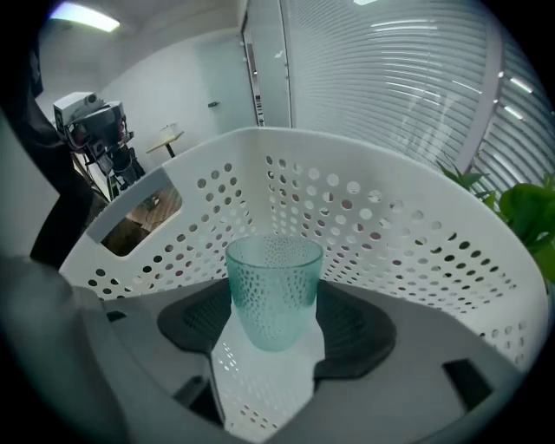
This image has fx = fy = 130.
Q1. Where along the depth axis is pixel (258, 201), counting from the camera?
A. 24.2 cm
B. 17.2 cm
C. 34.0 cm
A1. B

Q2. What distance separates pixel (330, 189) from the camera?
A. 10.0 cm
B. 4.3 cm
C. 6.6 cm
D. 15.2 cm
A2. A

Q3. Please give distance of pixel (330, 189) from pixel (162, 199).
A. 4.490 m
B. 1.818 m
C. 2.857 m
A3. C

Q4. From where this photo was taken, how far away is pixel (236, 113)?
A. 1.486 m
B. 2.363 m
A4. B

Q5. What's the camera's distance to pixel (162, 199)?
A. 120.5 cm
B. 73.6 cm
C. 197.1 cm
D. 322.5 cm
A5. C

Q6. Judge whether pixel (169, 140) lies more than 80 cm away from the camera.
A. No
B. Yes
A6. B

